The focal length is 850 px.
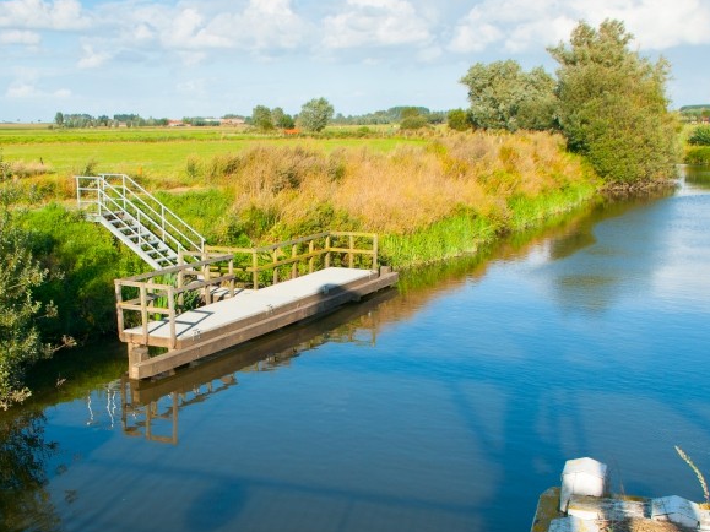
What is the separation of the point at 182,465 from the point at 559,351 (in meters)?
9.38

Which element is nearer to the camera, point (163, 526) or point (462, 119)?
point (163, 526)

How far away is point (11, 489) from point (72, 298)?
8.59m

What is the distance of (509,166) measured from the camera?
4416cm

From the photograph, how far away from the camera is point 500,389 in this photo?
1558 cm

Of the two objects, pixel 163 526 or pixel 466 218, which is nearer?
pixel 163 526

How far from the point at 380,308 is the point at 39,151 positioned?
40.1 m

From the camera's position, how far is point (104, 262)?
21.0m

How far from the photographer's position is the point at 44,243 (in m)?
19.9

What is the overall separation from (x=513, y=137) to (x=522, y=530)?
1691 inches

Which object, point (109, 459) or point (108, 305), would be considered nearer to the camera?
point (109, 459)

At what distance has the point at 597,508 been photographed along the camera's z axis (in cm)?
539

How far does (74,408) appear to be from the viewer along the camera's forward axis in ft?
47.8

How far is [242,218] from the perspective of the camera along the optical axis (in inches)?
1070

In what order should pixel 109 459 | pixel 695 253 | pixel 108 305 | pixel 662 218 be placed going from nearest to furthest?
pixel 109 459 < pixel 108 305 < pixel 695 253 < pixel 662 218

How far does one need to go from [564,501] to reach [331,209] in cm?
2342

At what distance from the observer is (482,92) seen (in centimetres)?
6877

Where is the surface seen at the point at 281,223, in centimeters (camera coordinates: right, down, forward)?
(-239, -135, 2747)

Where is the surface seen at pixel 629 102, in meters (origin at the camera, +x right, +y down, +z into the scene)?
(16.62, -9.91, 54.74)

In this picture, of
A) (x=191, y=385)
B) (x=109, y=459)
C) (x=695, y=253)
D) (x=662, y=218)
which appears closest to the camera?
(x=109, y=459)

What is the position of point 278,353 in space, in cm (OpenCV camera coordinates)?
(-166, 191, 1841)

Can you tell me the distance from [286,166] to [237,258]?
797cm

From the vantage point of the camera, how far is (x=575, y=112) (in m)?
55.2
